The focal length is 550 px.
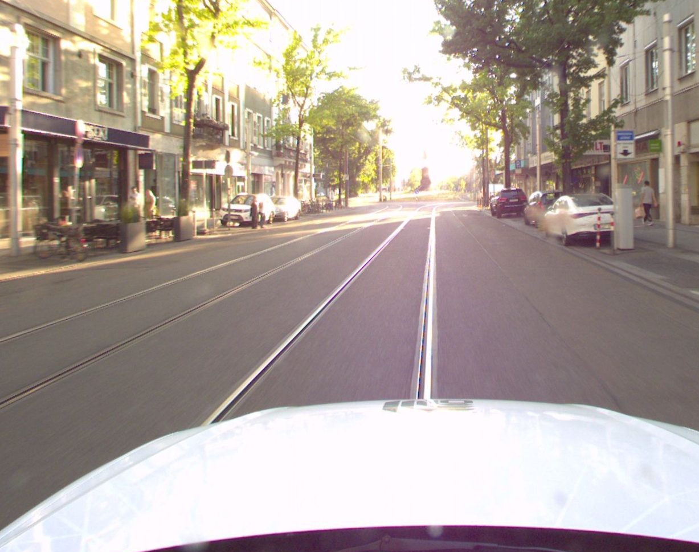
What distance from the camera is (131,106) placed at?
25752 millimetres

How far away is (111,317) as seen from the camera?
25.3 feet

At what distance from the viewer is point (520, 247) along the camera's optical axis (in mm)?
14923

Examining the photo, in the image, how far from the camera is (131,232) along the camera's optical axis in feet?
55.5

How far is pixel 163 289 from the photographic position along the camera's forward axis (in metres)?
9.60

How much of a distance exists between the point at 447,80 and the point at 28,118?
1061 inches

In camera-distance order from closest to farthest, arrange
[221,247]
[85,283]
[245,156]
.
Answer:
[85,283], [221,247], [245,156]

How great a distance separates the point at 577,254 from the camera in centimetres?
1312

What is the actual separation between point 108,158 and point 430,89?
2109 centimetres

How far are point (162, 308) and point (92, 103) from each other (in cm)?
1836

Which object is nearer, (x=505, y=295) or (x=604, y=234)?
(x=505, y=295)

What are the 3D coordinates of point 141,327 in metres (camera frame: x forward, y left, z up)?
(6.99, 2.36, -0.54)

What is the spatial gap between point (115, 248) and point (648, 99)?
69.3 feet

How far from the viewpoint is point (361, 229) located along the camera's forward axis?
2329 centimetres

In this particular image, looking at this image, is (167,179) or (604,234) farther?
(167,179)

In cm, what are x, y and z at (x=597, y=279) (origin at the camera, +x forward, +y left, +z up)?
(940, -440, -8)

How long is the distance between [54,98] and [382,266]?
624 inches

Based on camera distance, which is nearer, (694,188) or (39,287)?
(39,287)

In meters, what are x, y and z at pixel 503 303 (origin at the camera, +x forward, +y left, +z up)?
(7.49, -2.13, -0.36)

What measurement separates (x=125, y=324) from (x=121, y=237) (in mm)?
10288

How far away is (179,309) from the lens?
7995 millimetres

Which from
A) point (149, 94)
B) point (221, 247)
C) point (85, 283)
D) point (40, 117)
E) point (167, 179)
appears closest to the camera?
point (85, 283)

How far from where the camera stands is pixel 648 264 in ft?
36.1
